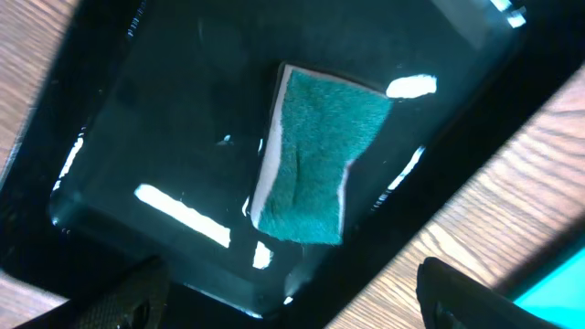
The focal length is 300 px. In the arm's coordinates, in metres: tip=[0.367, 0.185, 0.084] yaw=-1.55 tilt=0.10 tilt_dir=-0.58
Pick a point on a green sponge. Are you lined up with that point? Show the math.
Green sponge: at (330, 112)
Spot straight below the gripper: (285, 185)
Gap right in the image ≈ 0.021 m
Gap up in the image ≈ 0.038 m
Image right, in the arm's axes = (cos(yaw), sin(yaw)) = (cos(-1.55), sin(-1.55)) = (0.021, -1.000)
Image up, in the arm's axes = (-sin(yaw), cos(yaw)) = (1.000, 0.021)
Move = gap right * image right + gap up * image up = 0.021 * (0.021, -1.000) + 0.038 * (1.000, 0.021) = (0.038, -0.020) m
Target = tip + move = (0.367, 0.185) + (0.038, -0.020) = (0.405, 0.165) m
Length of the move = sqrt(0.038^2 + (-0.020)^2) = 0.043 m
Lined up (within 0.02 m)? 0.043 >= 0.02, so no
